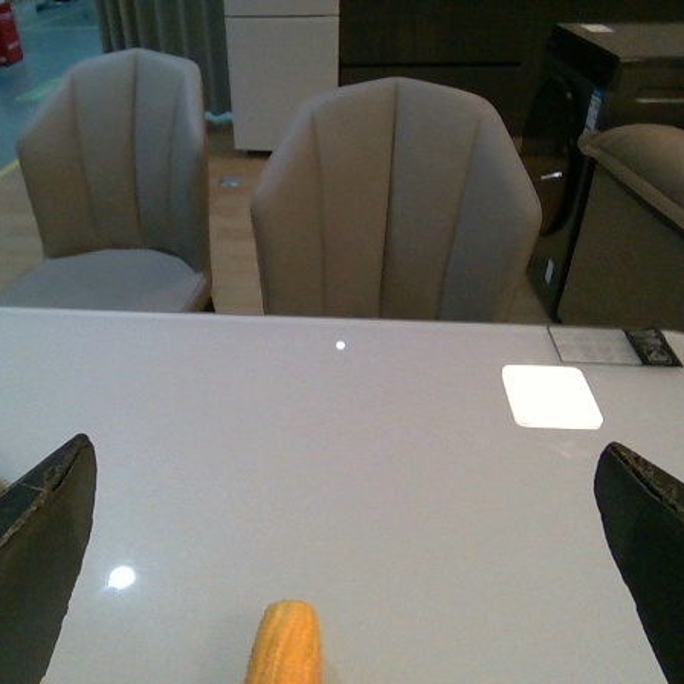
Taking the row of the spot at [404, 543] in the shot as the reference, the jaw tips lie above it.
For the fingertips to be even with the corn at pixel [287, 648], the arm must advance 0.142 m.
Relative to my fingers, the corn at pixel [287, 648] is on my left.
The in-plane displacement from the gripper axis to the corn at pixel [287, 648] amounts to 0.013 m left and 0.281 m down.
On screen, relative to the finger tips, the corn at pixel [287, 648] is lower.
